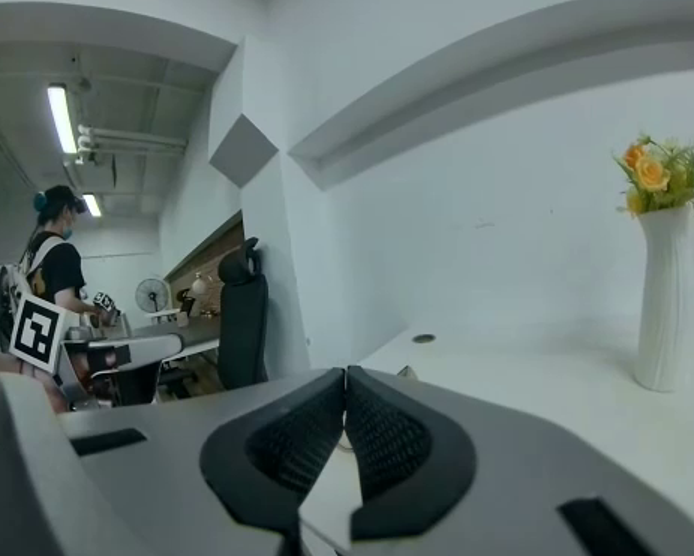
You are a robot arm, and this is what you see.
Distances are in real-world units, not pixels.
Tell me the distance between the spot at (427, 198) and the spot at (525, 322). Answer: About 456 mm, straight-line.
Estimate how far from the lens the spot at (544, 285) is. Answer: 470 mm.
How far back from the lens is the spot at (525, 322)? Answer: It's roughly 514 mm from the lens.
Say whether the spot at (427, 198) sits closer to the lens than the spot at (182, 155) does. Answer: yes
